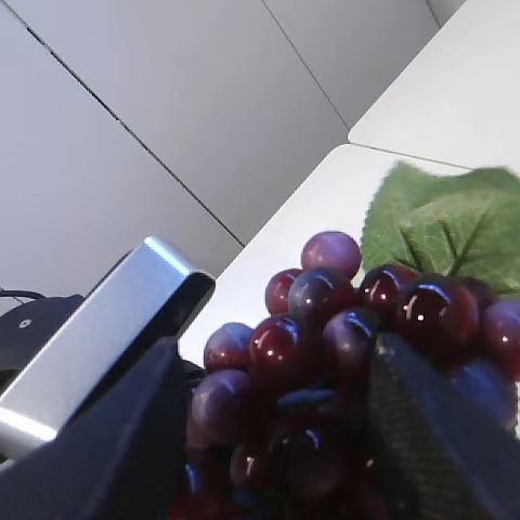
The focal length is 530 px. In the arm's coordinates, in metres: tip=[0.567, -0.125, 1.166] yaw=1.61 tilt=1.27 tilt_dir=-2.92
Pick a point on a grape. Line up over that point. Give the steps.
Grape: pixel (507, 346)
Where the gripper would land: (289, 365)
Error right in the image: about 0.047 m
Error up in the image: about -0.001 m
Image right, in the arm's axes = (cos(yaw), sin(yaw)) = (cos(1.61), sin(1.61)) = (-0.039, 0.999)
Image up, in the arm's axes = (-sin(yaw), cos(yaw)) = (-0.999, -0.039)
Move = error right * image right + error up * image up = 0.047 * (-0.039, 0.999) + (-0.001) * (-0.999, -0.039) = (-0.001, 0.047) m
Goal = tip + move = (0.567, -0.125) + (-0.001, 0.047) = (0.566, -0.078) m
Distance to move = sqrt((-0.001)^2 + 0.047^2) = 0.047 m
Lined up before moving (within 0.02 m)? 0.047 >= 0.02, so no
